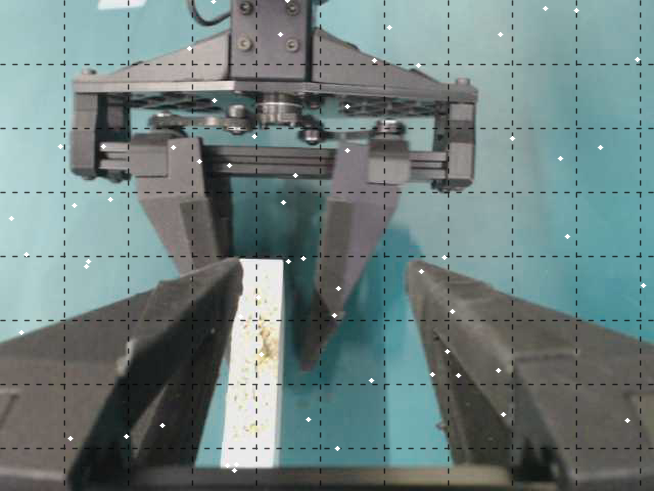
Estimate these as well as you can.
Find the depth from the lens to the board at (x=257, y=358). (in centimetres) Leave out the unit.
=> 21.7
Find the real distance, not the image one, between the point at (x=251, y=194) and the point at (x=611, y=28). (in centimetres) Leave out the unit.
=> 23.1
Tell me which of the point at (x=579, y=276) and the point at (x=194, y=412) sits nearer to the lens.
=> point at (x=194, y=412)
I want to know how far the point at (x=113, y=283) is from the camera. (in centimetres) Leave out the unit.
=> 29.2
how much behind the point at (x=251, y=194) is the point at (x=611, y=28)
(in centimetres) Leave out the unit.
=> 6.2
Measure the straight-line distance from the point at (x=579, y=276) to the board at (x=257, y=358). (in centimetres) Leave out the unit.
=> 16.4
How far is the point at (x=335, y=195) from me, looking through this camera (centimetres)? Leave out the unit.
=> 23.5
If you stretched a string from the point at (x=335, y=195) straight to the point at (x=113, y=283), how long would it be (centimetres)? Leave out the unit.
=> 11.7
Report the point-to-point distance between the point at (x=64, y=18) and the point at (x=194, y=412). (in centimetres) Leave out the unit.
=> 30.9
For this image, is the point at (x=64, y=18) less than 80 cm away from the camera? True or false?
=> true
